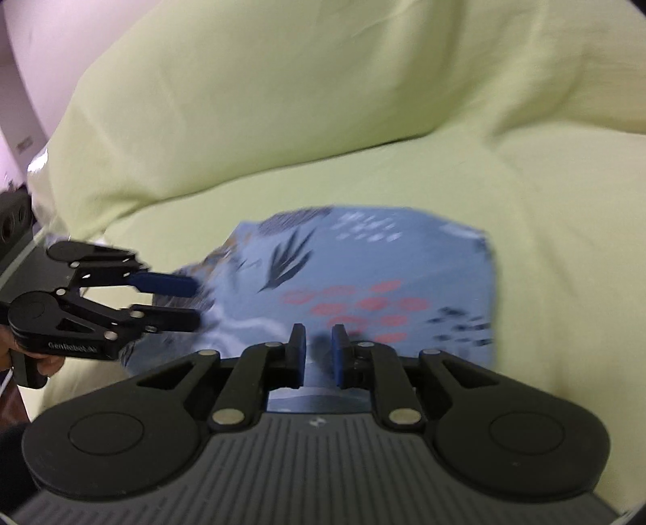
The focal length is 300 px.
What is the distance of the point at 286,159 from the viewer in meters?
0.435

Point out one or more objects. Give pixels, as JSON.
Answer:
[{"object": "cloth", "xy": [363, 275]}]

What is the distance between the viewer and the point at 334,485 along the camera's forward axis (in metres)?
0.041

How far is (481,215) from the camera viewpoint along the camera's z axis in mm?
231

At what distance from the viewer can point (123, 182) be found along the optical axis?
59.5 cm

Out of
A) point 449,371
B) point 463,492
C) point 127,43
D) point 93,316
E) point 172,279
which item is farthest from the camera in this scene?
point 127,43

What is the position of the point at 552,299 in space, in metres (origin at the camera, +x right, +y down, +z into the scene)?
(0.145, 0.020, 0.150)

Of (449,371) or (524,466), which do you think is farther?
(449,371)

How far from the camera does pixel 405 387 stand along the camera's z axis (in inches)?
2.77

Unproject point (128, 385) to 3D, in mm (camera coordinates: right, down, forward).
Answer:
(-51, 31, 63)

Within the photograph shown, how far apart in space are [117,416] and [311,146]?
0.416 m

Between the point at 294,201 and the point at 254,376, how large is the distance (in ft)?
1.030

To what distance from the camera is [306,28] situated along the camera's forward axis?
0.940 ft

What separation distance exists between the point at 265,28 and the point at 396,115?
213 millimetres

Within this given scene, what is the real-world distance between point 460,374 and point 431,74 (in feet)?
1.200

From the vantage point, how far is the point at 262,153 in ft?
1.426

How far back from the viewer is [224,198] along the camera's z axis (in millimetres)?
477

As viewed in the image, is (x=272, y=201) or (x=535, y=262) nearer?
(x=535, y=262)
